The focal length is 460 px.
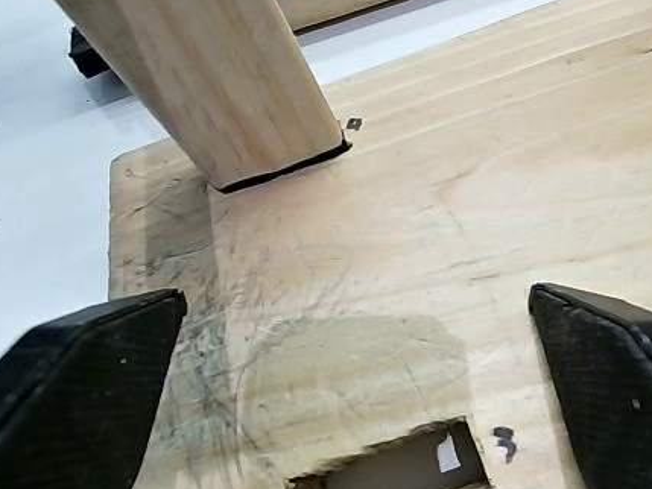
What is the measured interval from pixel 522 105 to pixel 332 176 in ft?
0.188

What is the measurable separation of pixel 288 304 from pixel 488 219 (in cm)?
5.3

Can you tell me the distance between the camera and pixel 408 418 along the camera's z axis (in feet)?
0.296

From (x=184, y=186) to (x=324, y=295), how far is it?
0.063 metres

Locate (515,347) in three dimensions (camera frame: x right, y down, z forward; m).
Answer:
(0.039, 0.021, 0.092)

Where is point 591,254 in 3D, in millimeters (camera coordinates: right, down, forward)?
(60, 2, 101)

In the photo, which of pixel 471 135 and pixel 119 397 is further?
pixel 471 135

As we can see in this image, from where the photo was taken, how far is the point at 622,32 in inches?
5.45

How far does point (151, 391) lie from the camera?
8.4 centimetres

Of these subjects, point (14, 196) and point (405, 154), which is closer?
point (405, 154)

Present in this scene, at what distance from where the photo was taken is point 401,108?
14.2cm

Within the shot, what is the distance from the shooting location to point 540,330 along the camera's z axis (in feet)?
0.295

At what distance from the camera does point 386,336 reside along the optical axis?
0.100m

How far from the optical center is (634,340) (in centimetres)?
6.2

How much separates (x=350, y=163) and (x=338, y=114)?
23 mm

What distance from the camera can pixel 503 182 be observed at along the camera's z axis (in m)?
0.117

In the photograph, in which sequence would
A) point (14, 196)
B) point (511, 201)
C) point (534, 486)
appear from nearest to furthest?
point (534, 486) → point (511, 201) → point (14, 196)

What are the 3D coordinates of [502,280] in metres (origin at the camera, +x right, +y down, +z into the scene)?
(0.040, 0.008, 0.102)

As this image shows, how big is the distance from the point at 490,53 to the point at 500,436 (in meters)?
0.117

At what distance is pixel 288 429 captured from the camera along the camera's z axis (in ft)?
0.306

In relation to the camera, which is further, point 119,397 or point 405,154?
point 405,154

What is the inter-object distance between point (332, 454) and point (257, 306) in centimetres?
4.0

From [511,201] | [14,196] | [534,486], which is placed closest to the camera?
[534,486]
